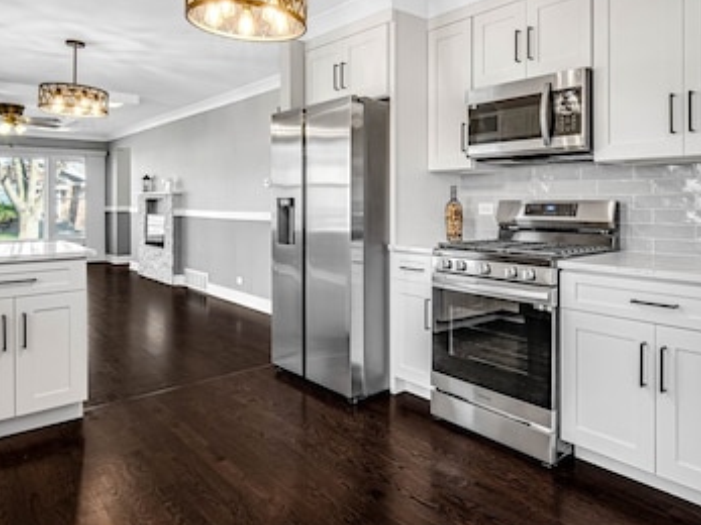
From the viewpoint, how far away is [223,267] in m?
7.42

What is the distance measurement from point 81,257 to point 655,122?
309cm

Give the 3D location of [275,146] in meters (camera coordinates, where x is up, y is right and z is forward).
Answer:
(0.86, -0.52, 4.13)

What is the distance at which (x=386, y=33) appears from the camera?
3467 millimetres

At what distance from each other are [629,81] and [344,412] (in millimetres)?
2435

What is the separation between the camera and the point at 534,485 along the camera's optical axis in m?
2.47

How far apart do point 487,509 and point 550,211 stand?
1660 millimetres

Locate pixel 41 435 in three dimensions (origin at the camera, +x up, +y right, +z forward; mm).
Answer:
(-889, -1596, 3342)

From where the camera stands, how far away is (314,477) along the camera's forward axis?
269 centimetres

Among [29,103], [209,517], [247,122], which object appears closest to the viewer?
[209,517]

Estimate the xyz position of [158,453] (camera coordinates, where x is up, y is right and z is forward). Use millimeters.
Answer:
(-925, -916, 3047)

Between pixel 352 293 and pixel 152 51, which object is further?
pixel 152 51

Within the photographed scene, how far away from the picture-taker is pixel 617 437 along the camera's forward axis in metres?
2.39

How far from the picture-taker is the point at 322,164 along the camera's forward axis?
3687 mm

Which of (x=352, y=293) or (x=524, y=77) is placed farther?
(x=352, y=293)

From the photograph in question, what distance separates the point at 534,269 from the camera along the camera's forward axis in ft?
8.53

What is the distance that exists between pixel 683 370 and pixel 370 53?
104 inches

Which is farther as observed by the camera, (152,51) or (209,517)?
(152,51)

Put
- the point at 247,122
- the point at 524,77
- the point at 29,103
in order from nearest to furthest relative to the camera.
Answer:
the point at 524,77 → the point at 247,122 → the point at 29,103

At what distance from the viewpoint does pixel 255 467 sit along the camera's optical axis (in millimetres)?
2828

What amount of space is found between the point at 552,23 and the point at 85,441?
332 cm

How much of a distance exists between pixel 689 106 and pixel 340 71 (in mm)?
2364

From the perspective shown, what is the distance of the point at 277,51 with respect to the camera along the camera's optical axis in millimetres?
4905
